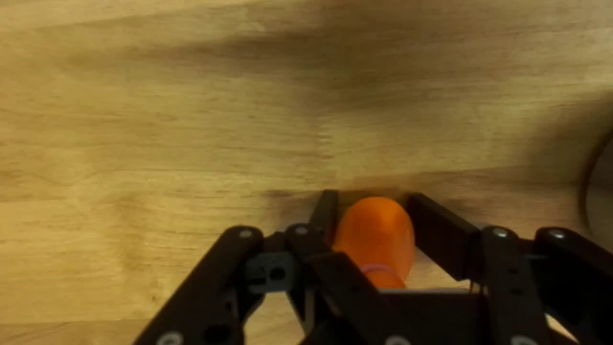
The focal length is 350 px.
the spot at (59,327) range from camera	8.1 in.
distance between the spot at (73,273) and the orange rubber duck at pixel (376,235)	6.5 in.
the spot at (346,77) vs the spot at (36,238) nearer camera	The spot at (346,77).
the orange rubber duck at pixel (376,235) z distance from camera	5.5 in.
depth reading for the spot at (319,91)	5.8 in.
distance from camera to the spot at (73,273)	7.5 in.
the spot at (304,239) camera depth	4.7 in.
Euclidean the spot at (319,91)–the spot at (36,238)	6.5 in.
